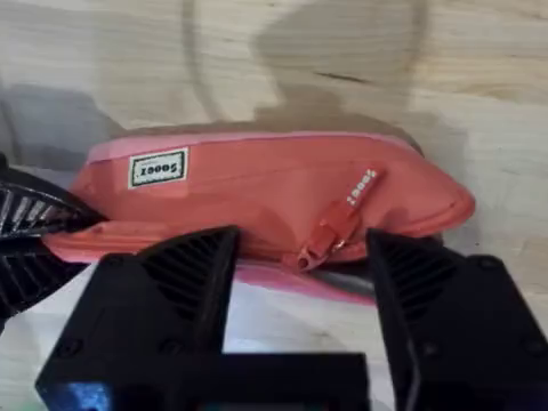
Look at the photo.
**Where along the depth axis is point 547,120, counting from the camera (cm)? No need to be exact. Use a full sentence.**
The camera sees point 547,120 at a depth of 25 centimetres.

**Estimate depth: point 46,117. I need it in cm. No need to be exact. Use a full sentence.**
Along the camera's viewing axis, point 46,117 is 28 centimetres out.

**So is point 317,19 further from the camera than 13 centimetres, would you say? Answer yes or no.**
Yes

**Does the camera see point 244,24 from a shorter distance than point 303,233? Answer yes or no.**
No

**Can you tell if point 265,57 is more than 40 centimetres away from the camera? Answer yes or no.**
No

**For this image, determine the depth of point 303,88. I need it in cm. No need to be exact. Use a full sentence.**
From the lens, point 303,88 is about 25 centimetres away.

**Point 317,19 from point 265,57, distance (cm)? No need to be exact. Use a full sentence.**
The Euclidean distance from point 317,19 to point 265,57 measures 4 centimetres.

